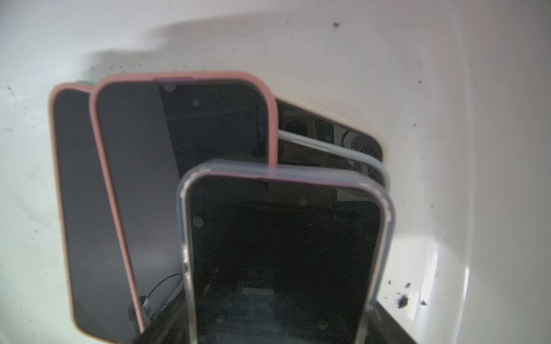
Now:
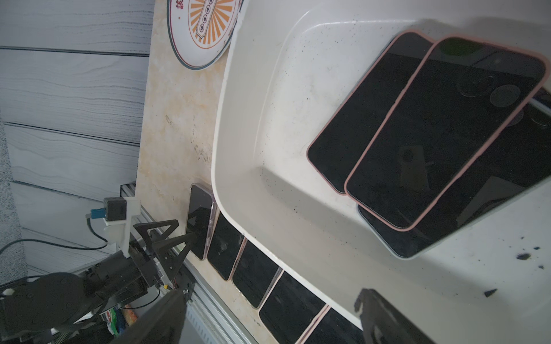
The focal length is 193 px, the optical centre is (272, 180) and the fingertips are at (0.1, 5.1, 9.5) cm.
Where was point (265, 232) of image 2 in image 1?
out of view
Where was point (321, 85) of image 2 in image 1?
[40, 203]
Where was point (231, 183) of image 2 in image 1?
out of view
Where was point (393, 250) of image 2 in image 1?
out of view
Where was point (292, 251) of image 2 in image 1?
out of view
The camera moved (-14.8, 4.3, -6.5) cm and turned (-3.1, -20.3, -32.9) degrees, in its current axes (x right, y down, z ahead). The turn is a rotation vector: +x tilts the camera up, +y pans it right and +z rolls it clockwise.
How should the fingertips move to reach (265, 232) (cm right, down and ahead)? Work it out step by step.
In image 1: out of view, so can't triangulate
Estimated depth ≈ 24.0 cm
Right of the camera ≈ -0.9 cm
Down from the camera ≈ 5.9 cm
Offset = (right, down, depth) - fingertips = (-0.9, 5.9, 24.0) - (0.1, 5.1, 9.5) = (-1.0, 0.8, 14.5) cm
Between the fingers? no
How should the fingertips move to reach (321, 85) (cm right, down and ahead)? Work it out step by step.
In image 1: (40, 203)
Lens distortion: small
Without the rotation = (40, 203) rotated by (3.1, 20.3, 32.9) degrees = (177, 107)
Shift in x = 177 - 321 = -144 px
Pixels from centre = 177 - 272 = -95 px
Depth = (focal length · move right - pixels from centre · move ahead) / shift = (193 · (-14.8) - (-95) · (-6.5)) / (-144) = (-2856.4 - 617.5) / (-144) = -3473.9 / (-144) = 24.1 cm
Right of the camera ≈ 6.2 cm
Down from the camera ≈ -11.1 cm
Offset = (right, down, depth) - fingertips = (6.2, -11.1, 24.1) - (0.1, 5.1, 9.5) = (6.1, -16.2, 14.6) cm
Between the fingers? no
